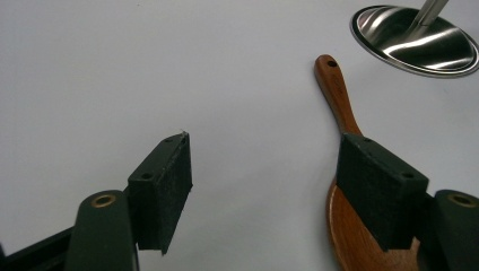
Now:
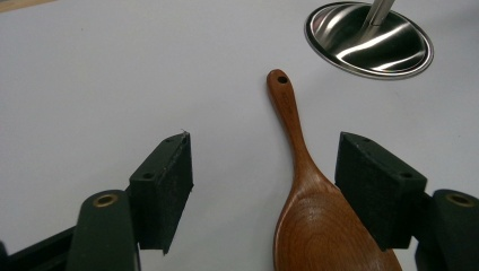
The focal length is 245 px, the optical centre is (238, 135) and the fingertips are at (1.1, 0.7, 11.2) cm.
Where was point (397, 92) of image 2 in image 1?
[445, 89]
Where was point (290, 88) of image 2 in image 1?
[339, 72]
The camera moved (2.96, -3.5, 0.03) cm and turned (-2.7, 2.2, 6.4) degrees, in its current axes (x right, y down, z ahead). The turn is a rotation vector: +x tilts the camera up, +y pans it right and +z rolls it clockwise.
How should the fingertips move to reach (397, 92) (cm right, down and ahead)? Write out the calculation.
In image 1: (445, 89)
Lens distortion: small
Corrected for the turn = (445, 89) rotated by (2.7, -2.2, -6.4) degrees = (425, 57)
Shift in y = 57 - 92 = -35 px
Pixels from centre = 57 - 135 = -78 px
Depth = (focal length · move down - pixels from centre · move ahead) / shift = (245 · (-3.5) - (-78) · 0.03) / (-35) = (-857.5 - (-2.34)) / (-35) = -855.16 / (-35) = 24.4 cm
Right of the camera = (x - centre x) · depth / focal length = (397 - 238) · 24.4 / 245 = 15.8 cm
Down from the camera = (y - centre y) · depth / focal length = (92 - 135) · 24.4 / 245 = -4.3 cm
Offset = (right, down, depth) - fingertips = (15.8, -4.3, 24.4) - (1.1, 0.7, 11.2) = (14.7, -5.0, 13.2) cm
Is that point where the fingertips would close? no
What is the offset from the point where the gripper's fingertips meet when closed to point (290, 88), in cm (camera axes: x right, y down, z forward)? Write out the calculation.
In image 1: (339, 72)
Lens distortion: small
Corrected for the turn = (339, 72) rotated by (2.7, -2.2, -6.4) degrees = (321, 50)
Shift in y = 50 - 88 = -38 px
Pixels from centre = 50 - 135 = -85 px
Depth = (focal length · move down - pixels from centre · move ahead) / shift = (245 · (-3.5) - (-85) · 0.03) / (-38) = (-857.5 - (-2.55)) / (-38) = -854.95 / (-38) = 22.5 cm
Right of the camera = (x - centre x) · depth / focal length = (290 - 238) · 22.5 / 245 = 4.8 cm
Down from the camera = (y - centre y) · depth / focal length = (88 - 135) · 22.5 / 245 = -4.3 cm
Offset = (right, down, depth) - fingertips = (4.8, -4.3, 22.5) - (1.1, 0.7, 11.2) = (3.7, -5.0, 11.3) cm
Is that point where the fingertips would close? no
